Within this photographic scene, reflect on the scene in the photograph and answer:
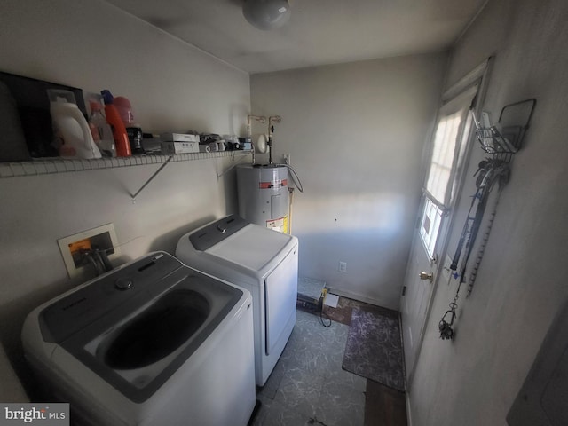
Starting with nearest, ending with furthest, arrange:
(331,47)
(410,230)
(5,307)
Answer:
1. (5,307)
2. (331,47)
3. (410,230)

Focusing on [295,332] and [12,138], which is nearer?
[12,138]

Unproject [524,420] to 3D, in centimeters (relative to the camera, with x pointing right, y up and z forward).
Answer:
(49, -42, 43)

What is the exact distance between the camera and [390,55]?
5.89ft

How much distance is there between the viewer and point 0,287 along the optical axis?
0.90 meters

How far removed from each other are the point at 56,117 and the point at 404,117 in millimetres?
2288

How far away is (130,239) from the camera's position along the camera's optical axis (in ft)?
4.55

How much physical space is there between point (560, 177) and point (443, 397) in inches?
40.5

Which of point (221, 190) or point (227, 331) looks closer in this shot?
point (227, 331)

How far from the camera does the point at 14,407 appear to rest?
2.23 feet

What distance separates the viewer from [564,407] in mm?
353

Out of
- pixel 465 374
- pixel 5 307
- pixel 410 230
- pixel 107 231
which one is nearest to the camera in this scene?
pixel 465 374

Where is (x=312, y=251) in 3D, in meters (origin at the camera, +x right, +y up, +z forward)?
(0.36, -0.48, 2.60)

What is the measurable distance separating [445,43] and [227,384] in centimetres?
265

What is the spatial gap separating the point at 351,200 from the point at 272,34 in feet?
5.22

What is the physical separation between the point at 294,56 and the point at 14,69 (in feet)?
5.64

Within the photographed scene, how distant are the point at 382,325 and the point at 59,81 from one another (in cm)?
306

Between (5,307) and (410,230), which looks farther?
(410,230)

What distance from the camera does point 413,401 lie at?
1.42 m

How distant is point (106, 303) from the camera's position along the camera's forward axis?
101cm

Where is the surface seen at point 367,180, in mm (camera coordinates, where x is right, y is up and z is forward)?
(864, 334, 2150)

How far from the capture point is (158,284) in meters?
1.18

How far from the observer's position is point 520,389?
1.52 feet
